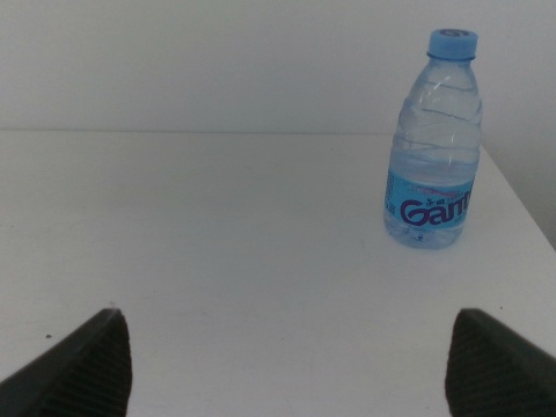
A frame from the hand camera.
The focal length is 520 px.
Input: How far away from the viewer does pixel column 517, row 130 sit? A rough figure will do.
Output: 0.63 m
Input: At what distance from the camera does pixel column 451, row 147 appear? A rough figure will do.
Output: 0.39 m
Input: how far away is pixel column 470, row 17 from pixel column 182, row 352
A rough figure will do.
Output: 0.46 m
